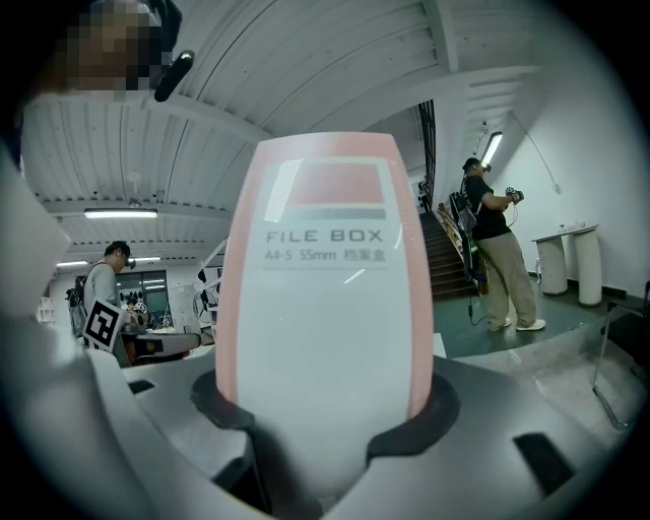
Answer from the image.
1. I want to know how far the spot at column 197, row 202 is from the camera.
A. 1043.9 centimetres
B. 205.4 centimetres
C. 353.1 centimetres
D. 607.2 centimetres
B. 205.4 centimetres
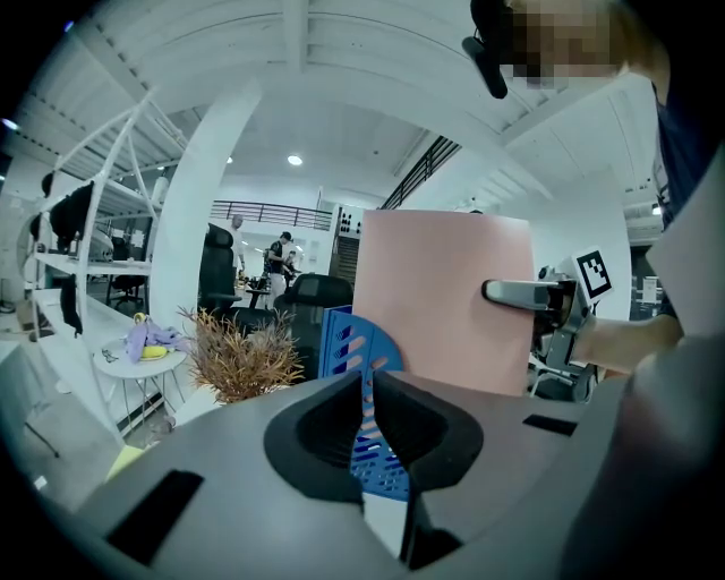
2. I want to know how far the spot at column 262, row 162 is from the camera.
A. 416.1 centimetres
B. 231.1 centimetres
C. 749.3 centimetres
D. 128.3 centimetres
A. 416.1 centimetres
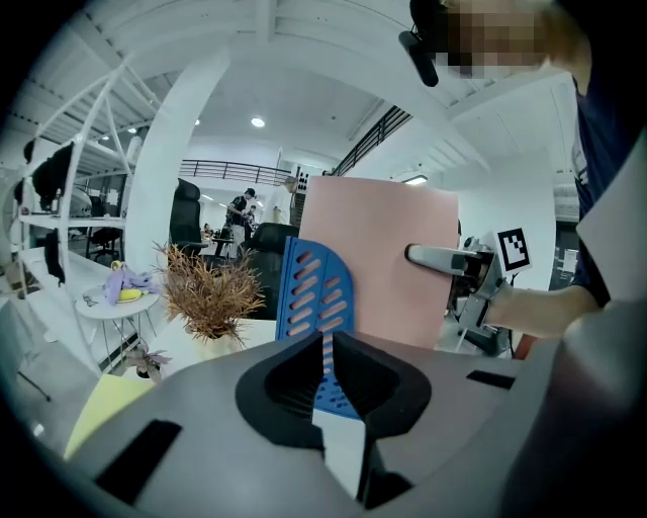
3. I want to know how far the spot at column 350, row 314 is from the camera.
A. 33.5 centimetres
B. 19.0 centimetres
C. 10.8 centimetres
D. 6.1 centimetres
B. 19.0 centimetres
